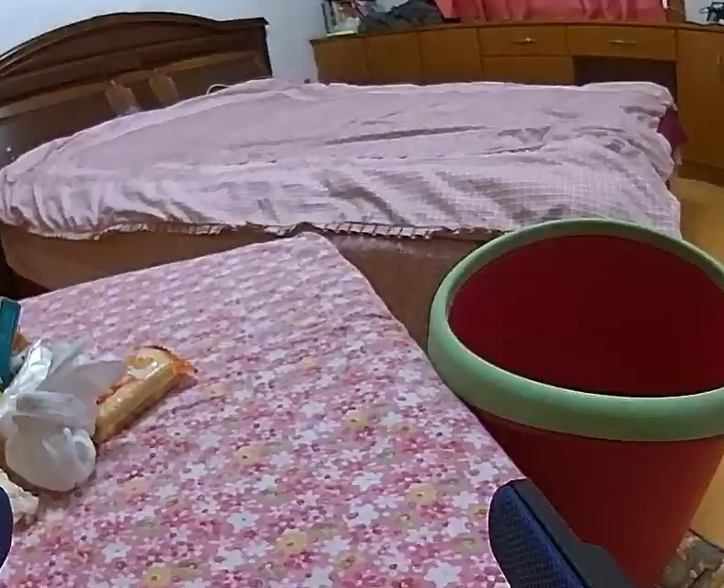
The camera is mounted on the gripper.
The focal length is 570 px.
(1) Find a snack packet. Give the pixel, then the depth in inches.
Solution: (140, 390), 12.7in
(2) Now determine: point (207, 200) or point (393, 497), which is farther from the camera?
Solution: point (207, 200)
(3) Point (424, 386) nearer to the lens than point (127, 561)? Yes or no?
Solution: no
